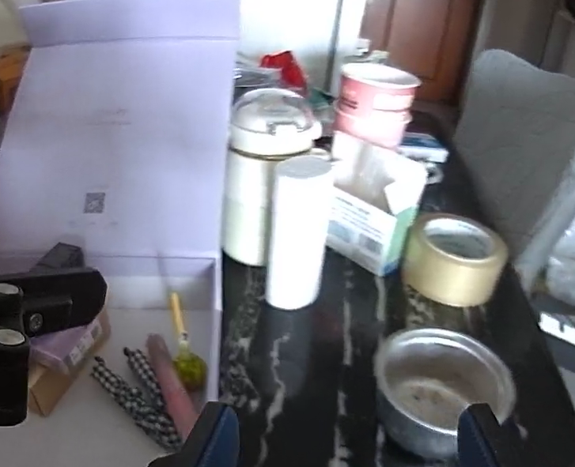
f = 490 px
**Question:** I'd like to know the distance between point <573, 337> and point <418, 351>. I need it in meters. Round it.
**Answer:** 1.28 m

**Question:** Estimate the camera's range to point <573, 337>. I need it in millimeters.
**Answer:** 1317 mm

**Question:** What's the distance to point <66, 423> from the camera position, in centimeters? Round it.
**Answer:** 30 cm

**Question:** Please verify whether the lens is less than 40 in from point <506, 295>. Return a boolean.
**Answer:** true

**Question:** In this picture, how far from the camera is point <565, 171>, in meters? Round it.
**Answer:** 0.49 m

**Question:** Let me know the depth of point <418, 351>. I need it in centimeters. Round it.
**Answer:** 34 cm

